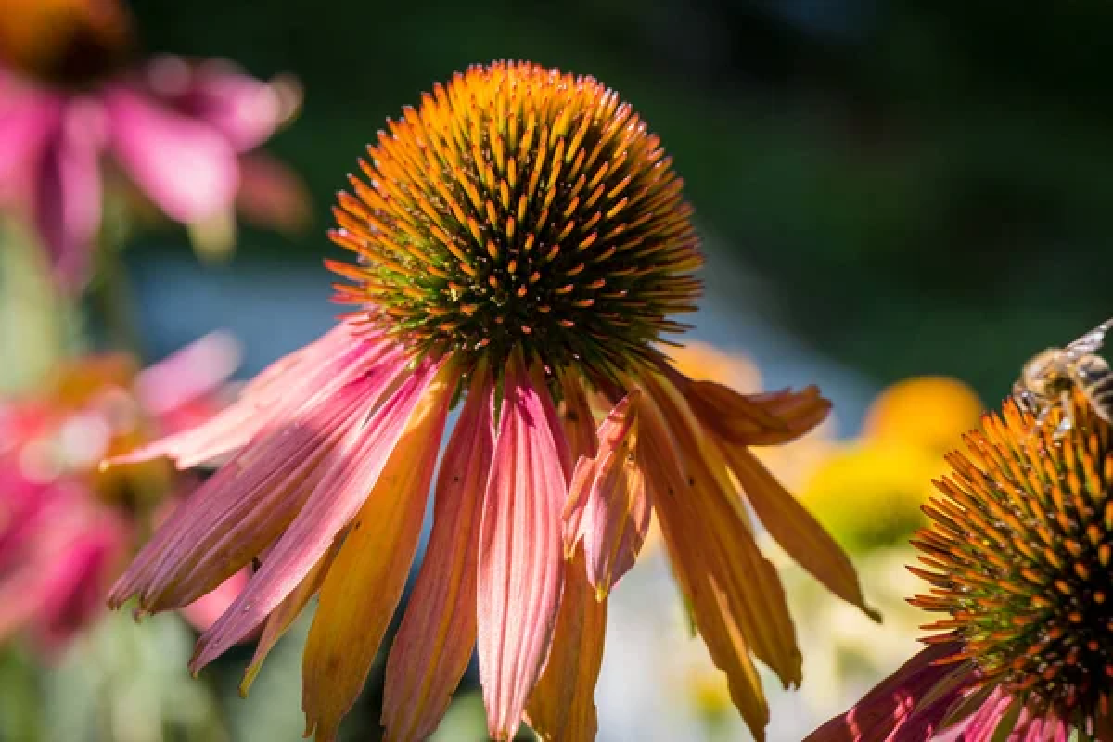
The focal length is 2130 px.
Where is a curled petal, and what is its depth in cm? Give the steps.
Location: (716, 533)
Opposite edges: (646, 381), (787, 685)
Size in pixels = √((787 - 646)² + (685 - 381)²) = 335 px
Real size ≈ 3.2 cm
Distance from the camera = focal length · real size / size in pixels = 2130 · 3.2 / 335 = 20.3 cm
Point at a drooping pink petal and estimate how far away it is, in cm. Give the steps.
Location: (321, 516)
Opposite edges: (195, 668), (436, 364)
Size in pixels = √((436 - 195)² + (668 - 364)²) = 388 px
Real size ≈ 3.5 cm
Distance from the camera = focal length · real size / size in pixels = 2130 · 3.5 / 388 = 19.2 cm
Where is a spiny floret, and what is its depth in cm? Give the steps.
Location: (518, 223)
Opposite edges: (340, 201), (696, 245)
Size in pixels = √((696 - 340)² + (245 - 201)²) = 359 px
Real size ≈ 3.6 cm
Distance from the camera = focal length · real size / size in pixels = 2130 · 3.6 / 359 = 21.4 cm
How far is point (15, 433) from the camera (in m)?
0.29
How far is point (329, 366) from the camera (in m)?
0.22
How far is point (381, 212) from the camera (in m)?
0.22
